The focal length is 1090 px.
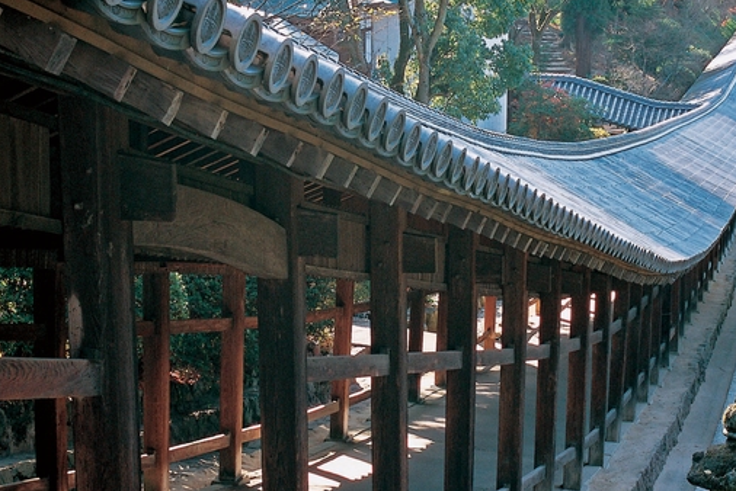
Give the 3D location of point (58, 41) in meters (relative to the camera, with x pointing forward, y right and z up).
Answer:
(2.62, -0.74, 0.49)

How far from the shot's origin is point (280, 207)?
15.5 ft

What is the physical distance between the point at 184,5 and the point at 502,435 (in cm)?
603

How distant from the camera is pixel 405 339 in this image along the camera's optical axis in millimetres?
6008

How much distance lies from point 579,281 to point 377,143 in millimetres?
6629

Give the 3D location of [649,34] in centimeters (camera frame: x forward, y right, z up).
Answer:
(4320, 1123, 844)

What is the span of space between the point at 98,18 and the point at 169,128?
903 mm

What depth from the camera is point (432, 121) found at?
30.5 ft

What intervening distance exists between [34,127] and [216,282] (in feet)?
31.1

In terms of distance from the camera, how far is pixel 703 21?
4696 cm

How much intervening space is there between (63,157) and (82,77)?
0.84 m

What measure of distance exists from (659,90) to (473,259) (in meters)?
38.7

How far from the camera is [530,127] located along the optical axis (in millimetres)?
29974

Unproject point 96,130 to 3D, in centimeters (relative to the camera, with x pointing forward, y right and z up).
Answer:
(354, -88, 38)

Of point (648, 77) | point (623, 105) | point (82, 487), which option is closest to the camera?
point (82, 487)

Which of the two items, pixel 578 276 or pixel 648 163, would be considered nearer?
pixel 578 276

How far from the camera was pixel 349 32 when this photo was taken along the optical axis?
50.2 ft

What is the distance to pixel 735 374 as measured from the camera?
51.2ft

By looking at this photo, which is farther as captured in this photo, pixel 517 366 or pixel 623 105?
pixel 623 105

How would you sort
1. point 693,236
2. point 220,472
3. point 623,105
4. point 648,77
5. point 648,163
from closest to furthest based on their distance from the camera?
point 220,472 → point 693,236 → point 648,163 → point 623,105 → point 648,77

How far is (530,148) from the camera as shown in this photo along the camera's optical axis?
12.9 m

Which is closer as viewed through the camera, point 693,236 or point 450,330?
point 450,330

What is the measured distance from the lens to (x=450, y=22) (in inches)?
756
